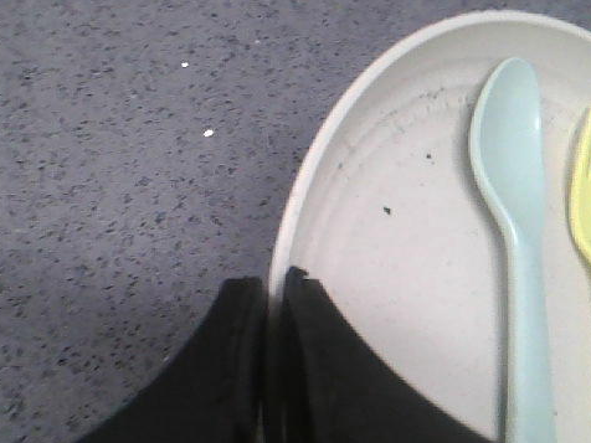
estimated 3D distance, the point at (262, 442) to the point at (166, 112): 17.9 centimetres
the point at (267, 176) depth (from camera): 27.2 centimetres
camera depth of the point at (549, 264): 20.0 centimetres
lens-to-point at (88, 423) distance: 21.3 centimetres
